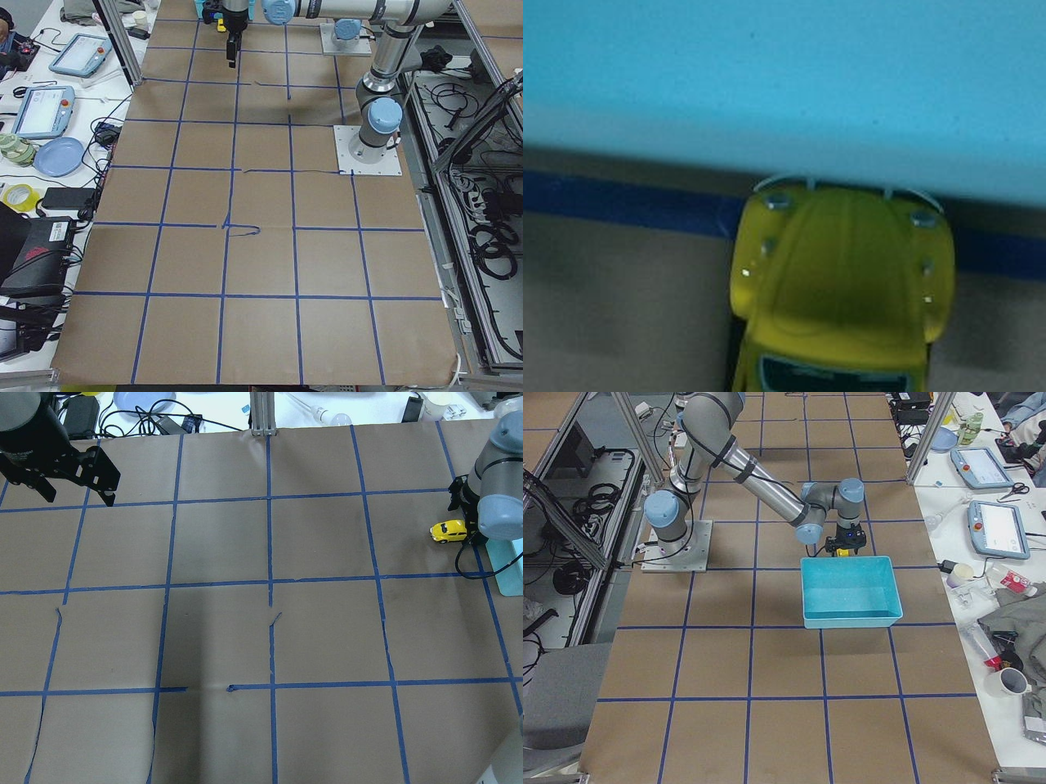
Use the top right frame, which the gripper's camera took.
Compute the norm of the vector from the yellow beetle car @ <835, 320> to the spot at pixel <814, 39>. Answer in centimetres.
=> 6.5 cm
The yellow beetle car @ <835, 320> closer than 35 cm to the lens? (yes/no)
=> Yes
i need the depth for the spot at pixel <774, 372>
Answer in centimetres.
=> 14.1 cm
